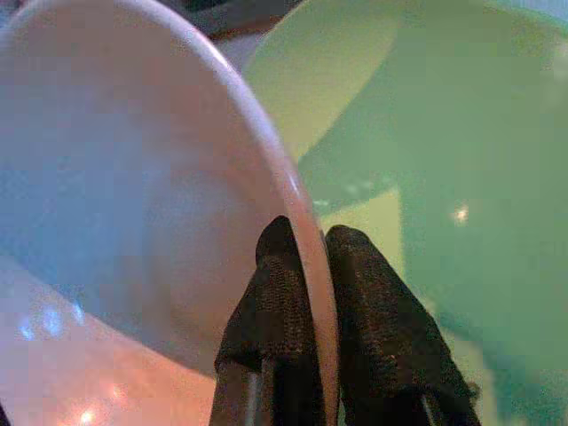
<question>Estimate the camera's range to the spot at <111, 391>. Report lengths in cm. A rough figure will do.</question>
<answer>approx. 16 cm</answer>
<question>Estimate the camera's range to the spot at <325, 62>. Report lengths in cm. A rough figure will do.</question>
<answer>approx. 16 cm</answer>
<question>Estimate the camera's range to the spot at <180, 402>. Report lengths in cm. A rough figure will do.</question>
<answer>approx. 15 cm</answer>
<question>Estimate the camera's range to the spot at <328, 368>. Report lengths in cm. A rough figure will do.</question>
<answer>approx. 6 cm</answer>
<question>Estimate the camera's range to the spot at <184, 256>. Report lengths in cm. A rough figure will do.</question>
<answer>approx. 14 cm</answer>
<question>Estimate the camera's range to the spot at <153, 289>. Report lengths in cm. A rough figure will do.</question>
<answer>approx. 15 cm</answer>
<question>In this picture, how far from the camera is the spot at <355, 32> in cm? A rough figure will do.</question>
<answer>approx. 15 cm</answer>
